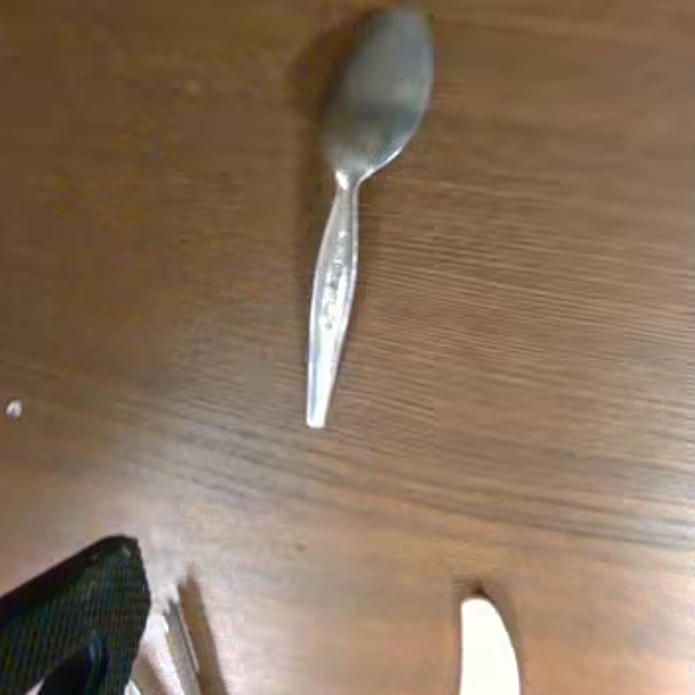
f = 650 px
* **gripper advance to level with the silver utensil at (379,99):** 0.111 m.
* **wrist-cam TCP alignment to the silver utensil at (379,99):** Left by 0.015 m; up by 0.054 m.
